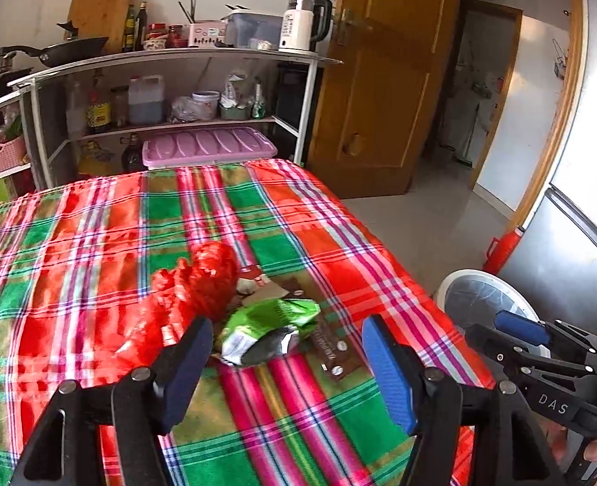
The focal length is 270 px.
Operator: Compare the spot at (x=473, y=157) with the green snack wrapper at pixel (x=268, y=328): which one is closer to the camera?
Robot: the green snack wrapper at pixel (x=268, y=328)
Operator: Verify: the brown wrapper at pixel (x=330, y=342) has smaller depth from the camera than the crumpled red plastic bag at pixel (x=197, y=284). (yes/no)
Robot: no
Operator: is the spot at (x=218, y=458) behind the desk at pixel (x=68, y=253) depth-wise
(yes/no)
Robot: no
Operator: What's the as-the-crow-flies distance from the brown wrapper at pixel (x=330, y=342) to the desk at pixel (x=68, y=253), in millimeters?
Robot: approximately 274 millimeters
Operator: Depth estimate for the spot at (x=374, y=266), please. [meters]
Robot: approximately 0.280 meters
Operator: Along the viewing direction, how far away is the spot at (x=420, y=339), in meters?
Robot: approximately 0.218 meters
